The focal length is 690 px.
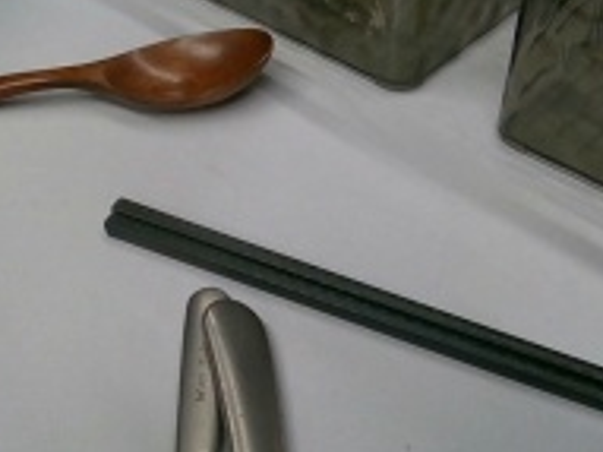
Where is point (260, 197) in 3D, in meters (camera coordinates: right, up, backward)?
(-0.014, 0.009, -0.227)

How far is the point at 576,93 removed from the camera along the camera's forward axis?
0.692ft

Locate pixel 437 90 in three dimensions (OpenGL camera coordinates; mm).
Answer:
(49, 50, -260)

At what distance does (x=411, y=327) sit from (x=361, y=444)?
36mm

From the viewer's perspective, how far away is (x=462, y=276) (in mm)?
201

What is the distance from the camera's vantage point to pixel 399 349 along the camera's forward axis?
186 millimetres

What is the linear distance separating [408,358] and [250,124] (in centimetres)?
11.0

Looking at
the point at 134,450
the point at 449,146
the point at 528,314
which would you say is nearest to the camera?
the point at 134,450

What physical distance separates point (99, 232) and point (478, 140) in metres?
0.131

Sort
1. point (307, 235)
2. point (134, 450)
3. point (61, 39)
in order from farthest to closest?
1. point (61, 39)
2. point (307, 235)
3. point (134, 450)

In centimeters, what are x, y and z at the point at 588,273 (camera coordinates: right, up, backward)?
(8.0, -1.3, -19.9)

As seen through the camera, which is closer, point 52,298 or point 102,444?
point 102,444

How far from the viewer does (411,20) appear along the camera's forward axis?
0.240 metres

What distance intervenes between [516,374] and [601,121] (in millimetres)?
82

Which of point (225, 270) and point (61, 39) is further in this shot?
point (61, 39)

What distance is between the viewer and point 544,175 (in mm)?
227

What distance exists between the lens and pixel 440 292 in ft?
0.647

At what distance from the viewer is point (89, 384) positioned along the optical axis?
0.182 m

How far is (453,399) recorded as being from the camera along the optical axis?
17.5 centimetres

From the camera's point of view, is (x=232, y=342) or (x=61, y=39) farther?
(x=61, y=39)

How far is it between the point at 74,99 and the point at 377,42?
0.121 meters

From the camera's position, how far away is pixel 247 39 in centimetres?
25.6

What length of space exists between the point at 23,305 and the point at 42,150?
73 mm
